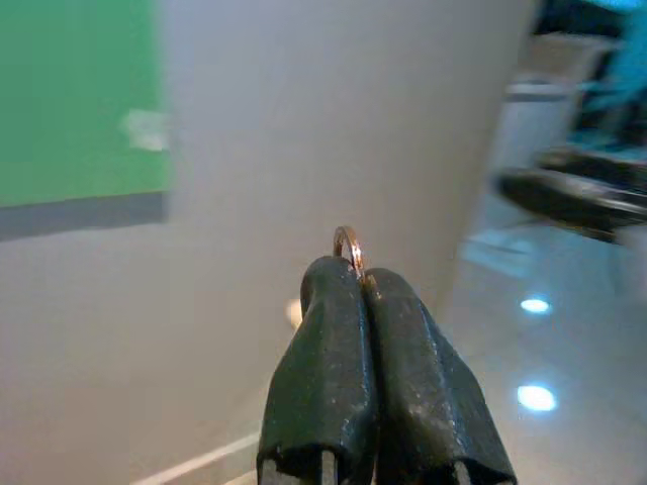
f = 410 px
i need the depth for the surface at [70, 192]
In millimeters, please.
450mm
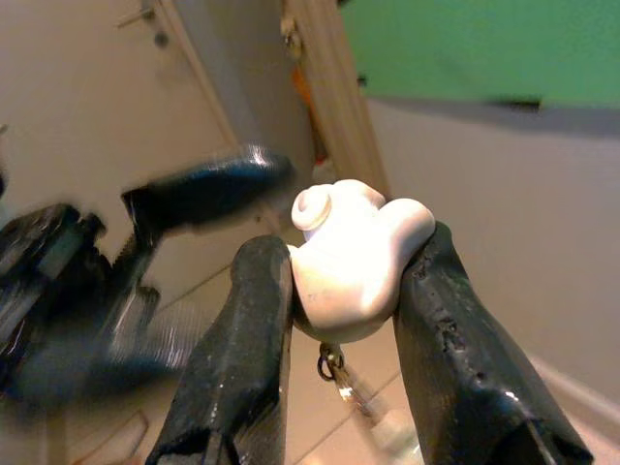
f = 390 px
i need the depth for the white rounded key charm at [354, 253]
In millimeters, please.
86mm
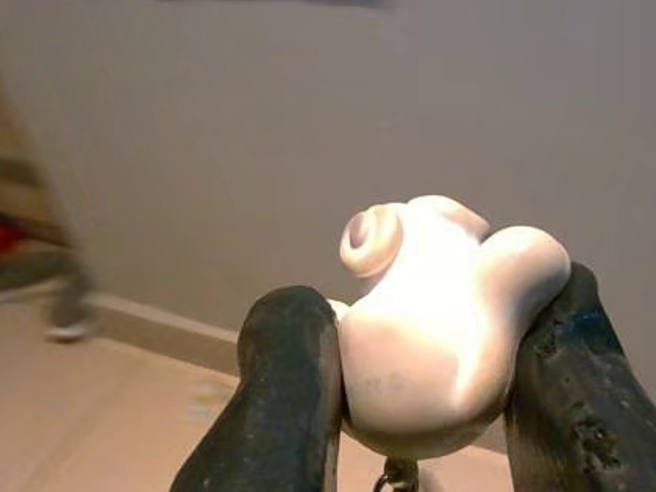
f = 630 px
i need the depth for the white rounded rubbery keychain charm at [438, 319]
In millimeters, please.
84mm
